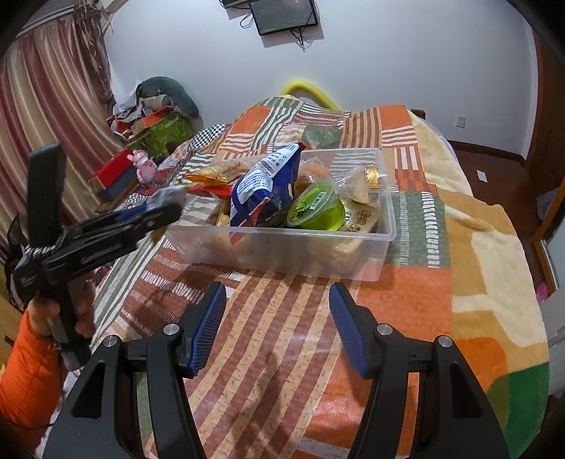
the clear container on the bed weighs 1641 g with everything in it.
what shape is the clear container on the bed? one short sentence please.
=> it's a rectangular box.
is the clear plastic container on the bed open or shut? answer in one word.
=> open
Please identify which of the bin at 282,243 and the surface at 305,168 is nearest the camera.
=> the bin at 282,243
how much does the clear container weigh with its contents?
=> 1641 g
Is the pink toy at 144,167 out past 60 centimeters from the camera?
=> yes
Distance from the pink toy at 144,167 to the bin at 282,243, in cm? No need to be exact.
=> approximately 112 centimeters
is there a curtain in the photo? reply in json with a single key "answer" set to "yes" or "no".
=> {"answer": "yes"}
